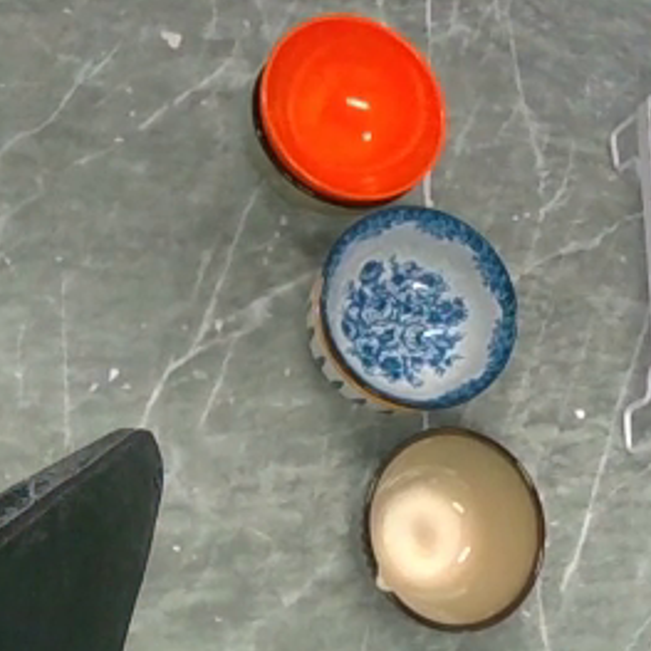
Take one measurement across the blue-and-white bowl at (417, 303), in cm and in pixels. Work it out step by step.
Actual span ≈ 12.0 cm
Edge pixels: (317, 284), (517, 334)
Span in the image = √((517 - 317)² + (334 - 284)²) = 206 px
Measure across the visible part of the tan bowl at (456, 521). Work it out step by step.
Actual span ≈ 11.2 cm
Edge pixels: (454, 429), (454, 629)
Span in the image = 629 - 429 = 200 px
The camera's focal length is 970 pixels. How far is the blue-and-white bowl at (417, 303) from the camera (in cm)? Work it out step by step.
Depth = focal length × actual span / span in the image = 970 × 12.0 / 206 = 56.5 cm
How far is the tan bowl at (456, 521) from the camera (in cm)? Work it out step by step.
Depth = focal length × actual span / span in the image = 970 × 11.2 / 200 = 54.3 cm
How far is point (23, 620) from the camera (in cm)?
10.4
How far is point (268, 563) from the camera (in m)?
0.546
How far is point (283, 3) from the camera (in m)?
0.656
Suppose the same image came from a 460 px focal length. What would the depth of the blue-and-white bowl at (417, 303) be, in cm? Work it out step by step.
Depth = focal length × actual span / span in the image = 460 × 12.0 / 206 = 26.8 cm
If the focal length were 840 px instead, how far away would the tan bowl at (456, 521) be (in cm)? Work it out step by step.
Depth = focal length × actual span / span in the image = 840 × 11.2 / 200 = 47.0 cm
